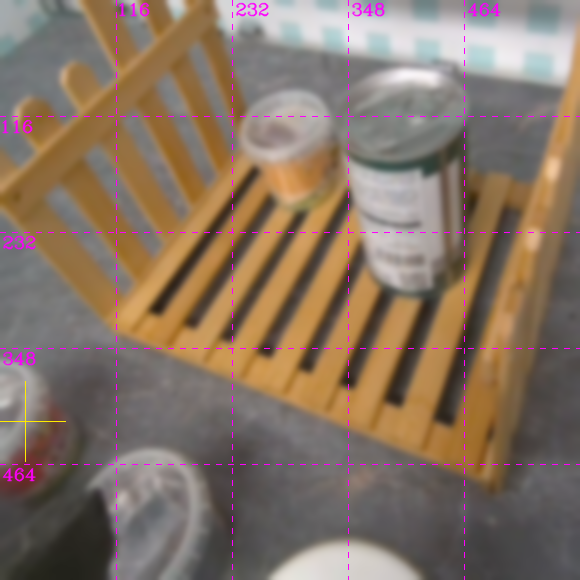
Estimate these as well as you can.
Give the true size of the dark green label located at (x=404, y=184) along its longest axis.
14.0 cm
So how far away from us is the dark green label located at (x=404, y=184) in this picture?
29.9 cm
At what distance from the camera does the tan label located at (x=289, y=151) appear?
38.7 cm
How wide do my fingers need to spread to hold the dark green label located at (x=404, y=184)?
7.1 cm
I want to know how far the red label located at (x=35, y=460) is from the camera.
32.3 cm
